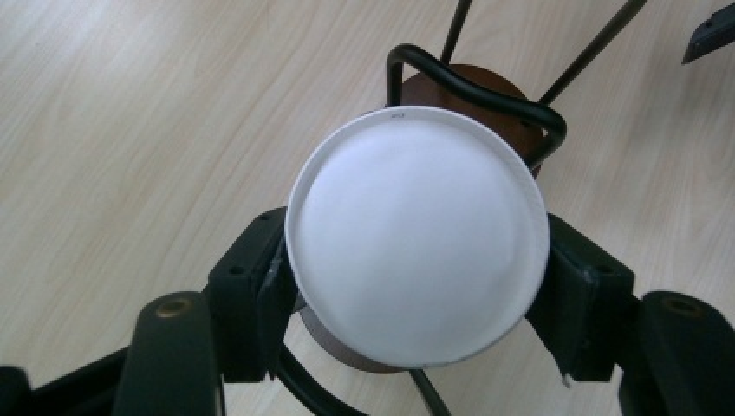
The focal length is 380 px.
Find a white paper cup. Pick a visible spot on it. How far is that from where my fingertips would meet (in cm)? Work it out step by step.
Where the fingertips would meet: pixel (402, 229), depth ≈ 11.2 cm
White paper cup: pixel (416, 222), depth ≈ 8.0 cm
Ahead = object depth - fingertip depth = 8.0 - 11.2 = -3.2 cm
Right of the fingertips ≈ 0.0 cm
Down from the fingertips ≈ -0.3 cm
Straight-line distance = √(ahead² + right² + down²) = √((-3.2)² + 0.0² + (-0.3)²) = 3.2 cm
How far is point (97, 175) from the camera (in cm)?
24.9
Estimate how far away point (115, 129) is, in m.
0.257
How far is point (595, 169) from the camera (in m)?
0.247
